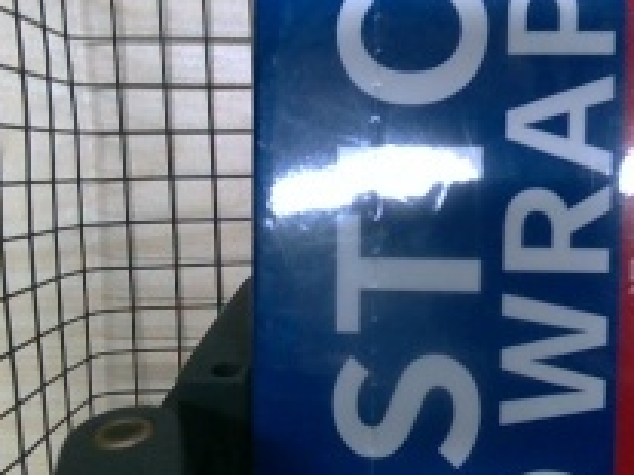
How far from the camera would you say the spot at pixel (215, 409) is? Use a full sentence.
The distance between the camera and the spot at pixel (215, 409) comes out to 79 millimetres.
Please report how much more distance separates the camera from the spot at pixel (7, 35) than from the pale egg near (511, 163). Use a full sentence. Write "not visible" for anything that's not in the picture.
not visible
